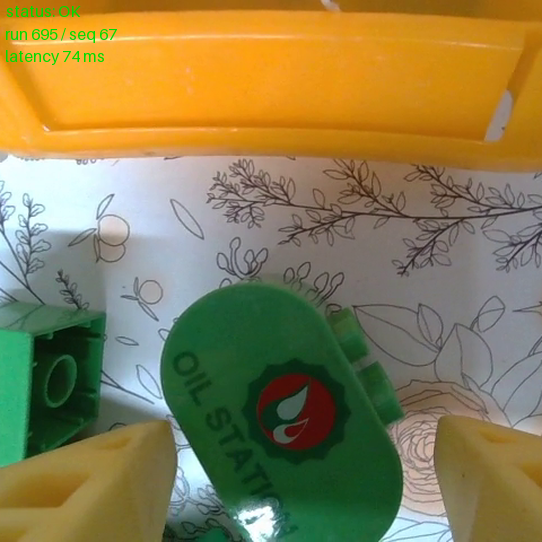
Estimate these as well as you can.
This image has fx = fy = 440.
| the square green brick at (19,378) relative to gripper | left by 62 mm / up by 10 mm / forward by 7 mm |
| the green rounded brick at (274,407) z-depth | 90 mm |
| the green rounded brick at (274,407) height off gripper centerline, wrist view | up by 8 mm |
